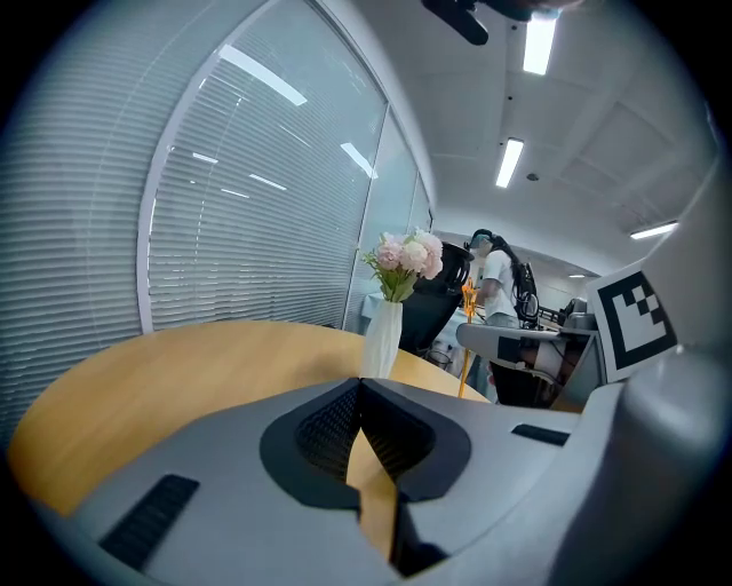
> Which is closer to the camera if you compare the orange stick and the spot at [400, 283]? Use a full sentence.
When the orange stick and the spot at [400, 283] are compared by distance to the camera, the closer is the orange stick.
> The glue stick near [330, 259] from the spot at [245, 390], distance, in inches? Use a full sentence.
This image doesn't seem to have a glue stick in it.
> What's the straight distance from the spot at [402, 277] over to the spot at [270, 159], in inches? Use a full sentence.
From the spot at [402, 277] to the spot at [270, 159] it is 26.4 inches.
